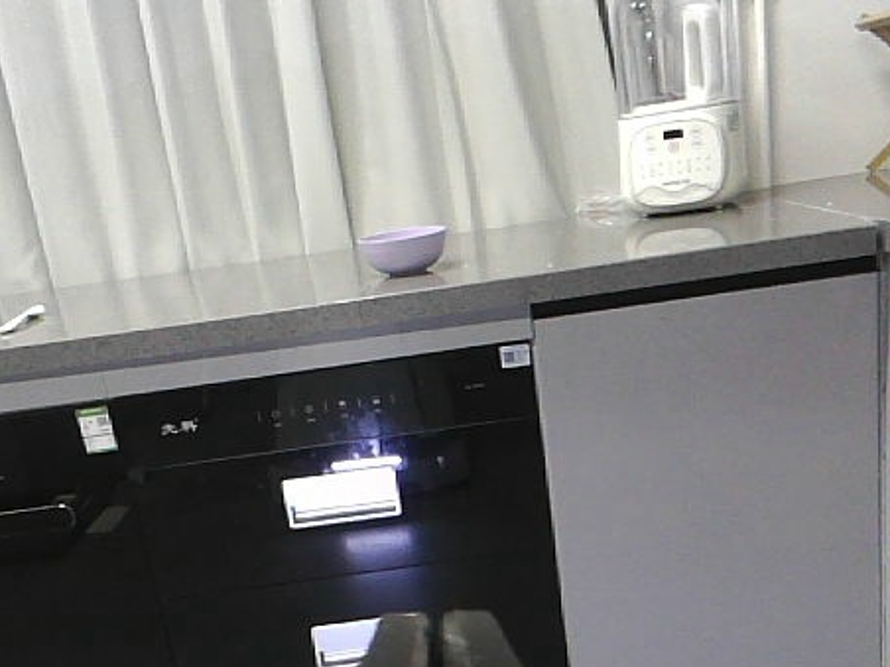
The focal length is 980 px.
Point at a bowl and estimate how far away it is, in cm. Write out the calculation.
Location: (406, 250)
Endpoints: (365, 257), (441, 246)
Span in the image = sqrt((441 - 365)^2 + (257 - 246)^2) = 77 px
True span: about 11.0 cm
Depth = focal length * true span / span in the image = 980 * 11.0 / 77 = 140.0 cm
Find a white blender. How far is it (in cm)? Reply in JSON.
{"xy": [678, 48], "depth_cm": 168.9}
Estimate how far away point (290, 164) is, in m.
1.86
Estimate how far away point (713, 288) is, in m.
1.29
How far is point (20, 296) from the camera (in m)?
1.86
